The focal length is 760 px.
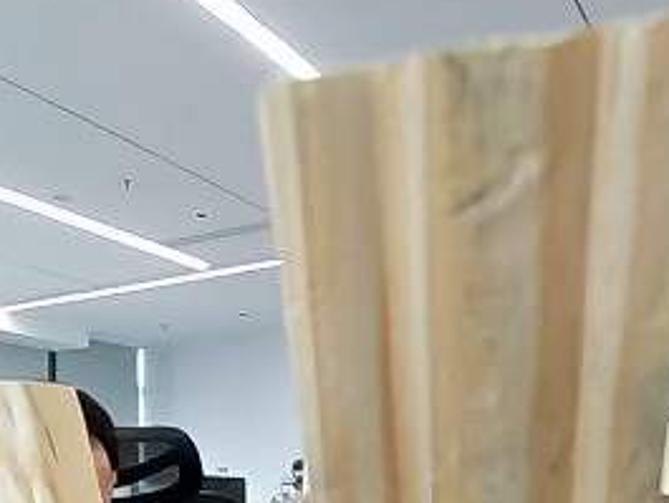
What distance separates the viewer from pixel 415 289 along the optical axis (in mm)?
79

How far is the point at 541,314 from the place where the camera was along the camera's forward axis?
0.250 feet

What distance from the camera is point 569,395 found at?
77 millimetres

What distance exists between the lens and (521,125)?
75 millimetres

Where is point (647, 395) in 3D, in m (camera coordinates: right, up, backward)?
(0.033, -0.015, -0.077)

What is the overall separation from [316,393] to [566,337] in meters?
0.03

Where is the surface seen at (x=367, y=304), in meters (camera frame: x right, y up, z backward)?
(0.003, -0.005, -0.081)

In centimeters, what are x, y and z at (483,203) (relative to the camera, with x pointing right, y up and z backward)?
(1.4, 0.5, -7.6)

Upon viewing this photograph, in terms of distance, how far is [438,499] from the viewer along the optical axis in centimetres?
8.1

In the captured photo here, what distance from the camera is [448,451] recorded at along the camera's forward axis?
8.0cm

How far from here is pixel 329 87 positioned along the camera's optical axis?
79 mm

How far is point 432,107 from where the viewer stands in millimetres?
76

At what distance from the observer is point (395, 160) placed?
78mm
